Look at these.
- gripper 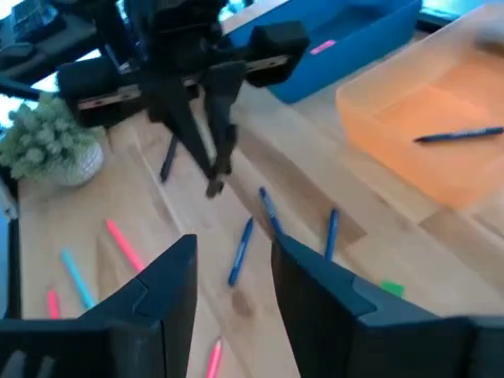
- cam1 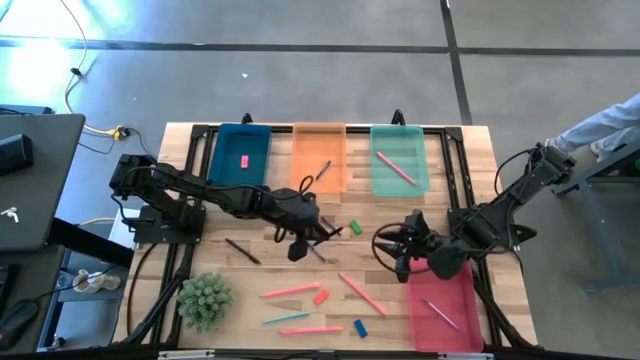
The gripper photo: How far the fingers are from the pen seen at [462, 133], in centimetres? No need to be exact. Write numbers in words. Forty-two centimetres
